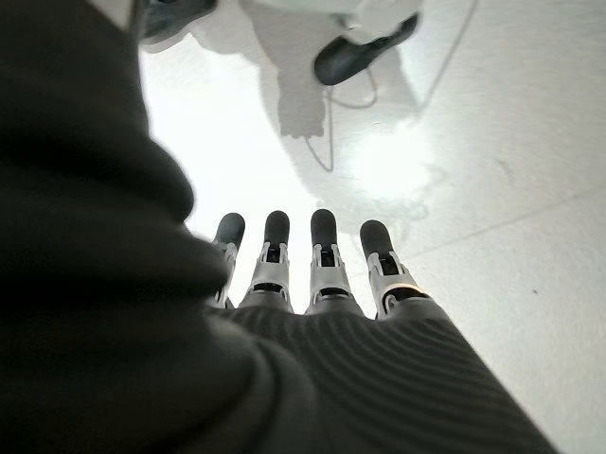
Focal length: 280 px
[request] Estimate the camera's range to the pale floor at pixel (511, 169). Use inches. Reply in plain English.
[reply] The camera is 20 in from the pale floor at pixel (511, 169).
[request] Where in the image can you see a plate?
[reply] I can't find the plate in this picture.
